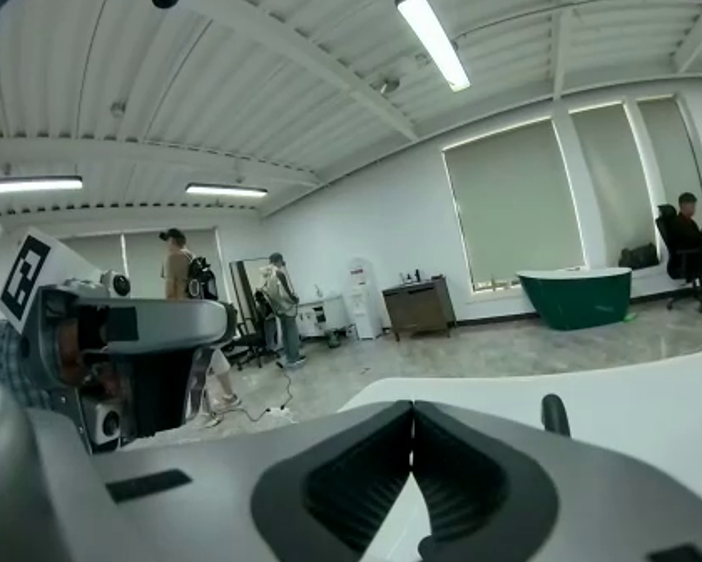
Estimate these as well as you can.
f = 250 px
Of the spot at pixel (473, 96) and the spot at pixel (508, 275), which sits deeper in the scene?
The spot at pixel (508, 275), it's more distant.
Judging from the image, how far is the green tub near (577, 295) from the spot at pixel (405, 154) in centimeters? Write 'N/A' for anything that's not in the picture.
~308 cm
